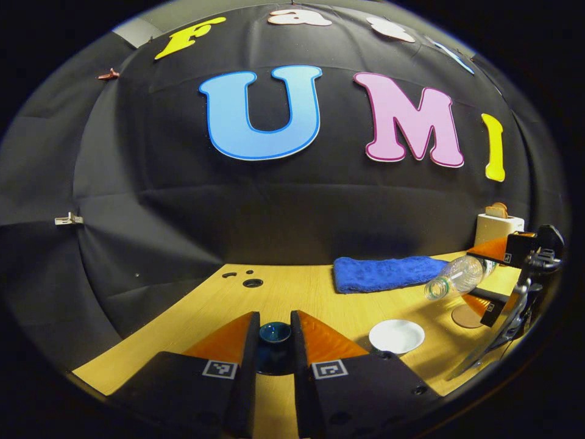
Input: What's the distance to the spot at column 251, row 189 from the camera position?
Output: 481 millimetres
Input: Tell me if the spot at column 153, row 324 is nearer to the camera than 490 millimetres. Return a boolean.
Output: True
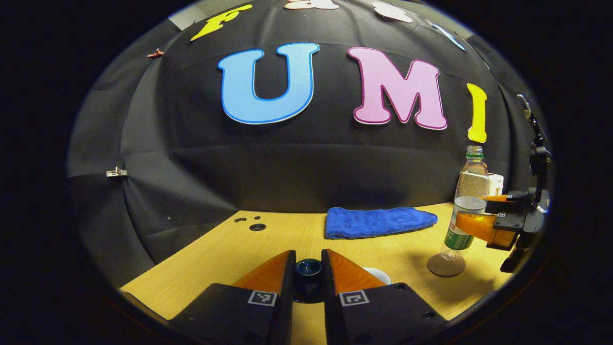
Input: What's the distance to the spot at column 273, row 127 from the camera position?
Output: 441 millimetres
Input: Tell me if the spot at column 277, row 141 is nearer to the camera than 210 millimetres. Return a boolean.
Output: False
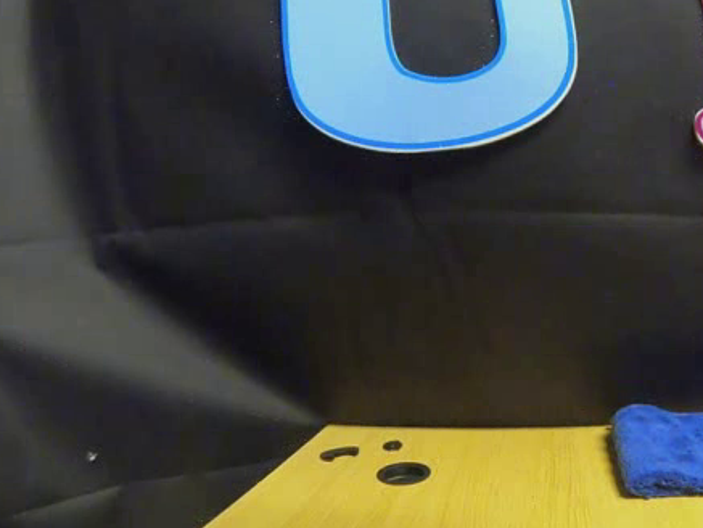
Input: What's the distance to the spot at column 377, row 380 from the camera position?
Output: 582 millimetres
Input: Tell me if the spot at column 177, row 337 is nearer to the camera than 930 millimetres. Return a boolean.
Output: True
